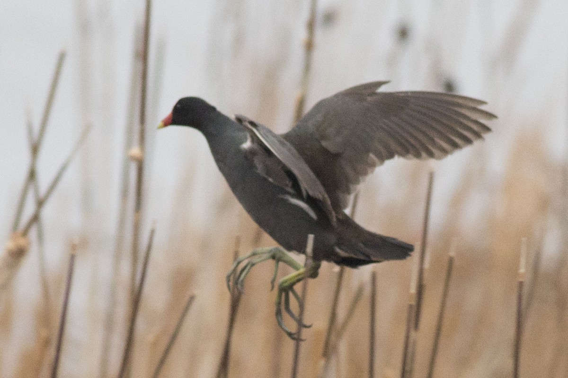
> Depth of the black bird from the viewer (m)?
1.057m
